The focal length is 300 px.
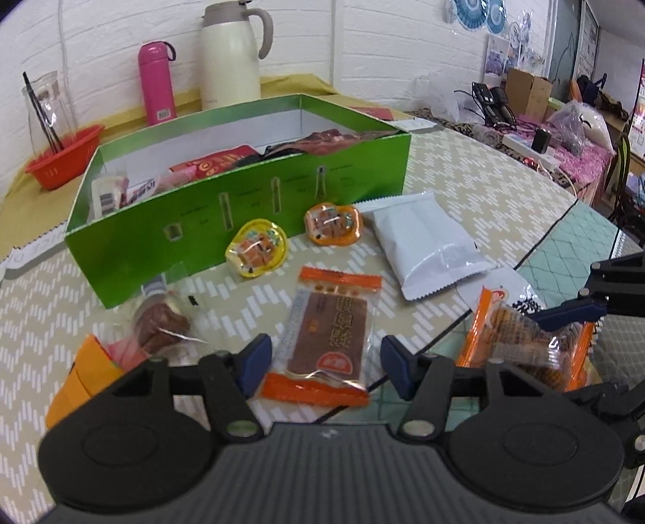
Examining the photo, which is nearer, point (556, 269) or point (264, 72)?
point (556, 269)

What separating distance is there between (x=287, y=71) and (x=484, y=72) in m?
1.01

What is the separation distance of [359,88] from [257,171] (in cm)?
79.3

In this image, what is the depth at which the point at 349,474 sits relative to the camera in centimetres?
4.5

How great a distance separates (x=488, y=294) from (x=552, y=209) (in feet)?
0.83

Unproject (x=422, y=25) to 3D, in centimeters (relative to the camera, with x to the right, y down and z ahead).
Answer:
(31.1, -83.3, 74.8)

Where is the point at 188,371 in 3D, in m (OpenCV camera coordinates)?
(-0.048, 0.035, 0.089)

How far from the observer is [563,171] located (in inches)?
26.00

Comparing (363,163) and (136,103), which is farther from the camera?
(136,103)

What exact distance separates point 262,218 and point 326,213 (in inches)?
2.00

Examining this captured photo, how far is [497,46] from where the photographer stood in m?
0.98

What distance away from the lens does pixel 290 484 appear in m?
0.04

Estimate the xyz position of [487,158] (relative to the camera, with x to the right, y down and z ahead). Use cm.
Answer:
(24.3, -17.1, 40.4)

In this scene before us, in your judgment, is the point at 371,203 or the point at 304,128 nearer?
the point at 371,203

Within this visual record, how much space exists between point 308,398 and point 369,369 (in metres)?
0.04

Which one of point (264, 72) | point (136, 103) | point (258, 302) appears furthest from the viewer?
point (264, 72)

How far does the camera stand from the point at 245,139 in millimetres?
359

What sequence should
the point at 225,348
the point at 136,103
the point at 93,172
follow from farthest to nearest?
the point at 136,103
the point at 93,172
the point at 225,348

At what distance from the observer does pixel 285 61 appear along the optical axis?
2.054 feet

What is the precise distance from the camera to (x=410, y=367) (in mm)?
103

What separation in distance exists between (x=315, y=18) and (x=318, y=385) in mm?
831

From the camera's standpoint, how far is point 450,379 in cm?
8.1

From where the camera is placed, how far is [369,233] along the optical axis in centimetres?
24.5
